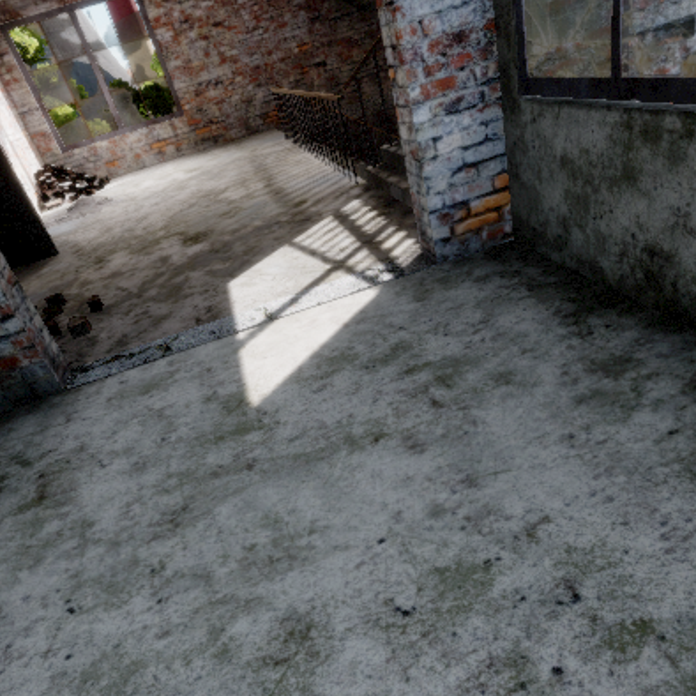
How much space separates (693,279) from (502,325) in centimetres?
80

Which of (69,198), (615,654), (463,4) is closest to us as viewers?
(615,654)

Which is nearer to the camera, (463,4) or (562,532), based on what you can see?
(562,532)

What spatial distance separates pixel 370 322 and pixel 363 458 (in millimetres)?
1183

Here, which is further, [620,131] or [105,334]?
[105,334]

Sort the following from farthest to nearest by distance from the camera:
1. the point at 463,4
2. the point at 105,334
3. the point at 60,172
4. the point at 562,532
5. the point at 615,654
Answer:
1. the point at 60,172
2. the point at 105,334
3. the point at 463,4
4. the point at 562,532
5. the point at 615,654

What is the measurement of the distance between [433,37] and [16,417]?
10.1 feet

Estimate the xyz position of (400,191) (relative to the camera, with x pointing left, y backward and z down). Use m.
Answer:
(-0.45, -5.06, -1.29)

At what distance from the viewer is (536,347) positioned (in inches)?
98.7

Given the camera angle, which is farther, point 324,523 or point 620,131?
point 620,131

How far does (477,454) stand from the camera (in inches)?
77.6

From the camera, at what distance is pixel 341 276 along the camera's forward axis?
387 centimetres

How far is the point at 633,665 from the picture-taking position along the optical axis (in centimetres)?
120

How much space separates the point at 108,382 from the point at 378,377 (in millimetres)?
1716

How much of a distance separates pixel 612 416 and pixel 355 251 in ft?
8.52

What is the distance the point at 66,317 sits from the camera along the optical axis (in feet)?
15.3

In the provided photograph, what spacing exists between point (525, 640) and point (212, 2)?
1305 centimetres

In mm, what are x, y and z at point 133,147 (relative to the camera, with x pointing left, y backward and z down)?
(4423, -12359, -4018)

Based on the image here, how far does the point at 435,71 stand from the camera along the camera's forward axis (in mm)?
3211

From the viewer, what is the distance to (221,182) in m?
8.42

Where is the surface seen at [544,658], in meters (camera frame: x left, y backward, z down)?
(-0.47, -1.26, 0.75)

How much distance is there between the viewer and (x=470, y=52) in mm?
3217

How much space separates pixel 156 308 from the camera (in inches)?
169
